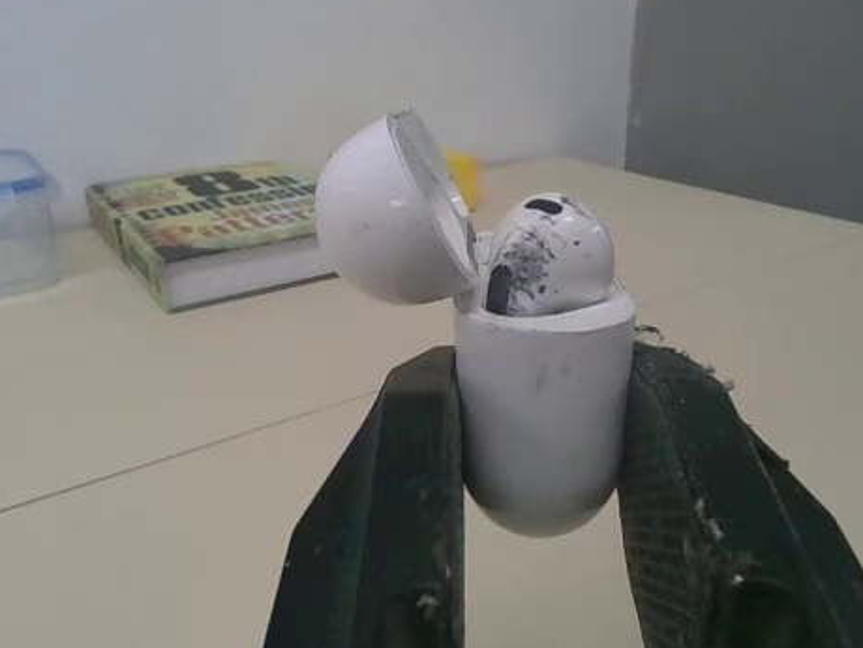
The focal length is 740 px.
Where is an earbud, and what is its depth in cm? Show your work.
Location: (554, 250)
Edges: (492, 255), (614, 255)
Apparent size = 614 - 492 = 122 px
True size: about 1.3 cm
Depth = focal length * true size / apparent size = 740 * 1.3 / 122 = 7.9 cm
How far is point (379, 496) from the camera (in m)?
0.065
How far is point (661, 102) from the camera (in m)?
0.891
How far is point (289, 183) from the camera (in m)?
0.606
